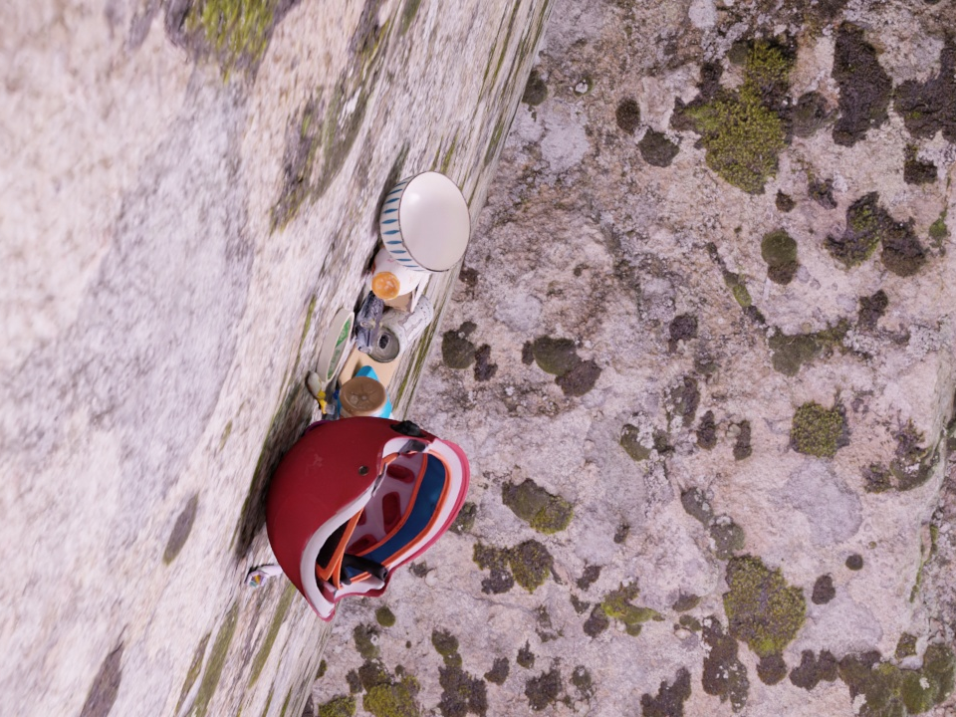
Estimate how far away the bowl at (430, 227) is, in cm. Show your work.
Opposite edges: (425, 172), (425, 271)
Real size ≈ 11.6 cm
Apparent size = 271 - 172 = 99 px
Focal length ≈ 910 px
Depth = focal length × real size / apparent size = 910 × 11.6 / 99 = 106.6 cm
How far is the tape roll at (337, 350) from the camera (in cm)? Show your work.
Opposite edges: (346, 308), (324, 382)
Real size ≈ 8.7 cm
Apparent size = √((346 - 324)² + (382 - 308)²) = 77 px
Depth = focal length × real size / apparent size = 910 × 8.7 / 77 = 102.8 cm
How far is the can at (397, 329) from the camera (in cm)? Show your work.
Opposite edges: (370, 357), (428, 299)
Real size ≈ 11.5 cm
Apparent size = √((428 - 370)² + (357 - 299)²) = 82 px
Depth = focal length × real size / apparent size = 910 × 11.5 / 82 = 127.6 cm
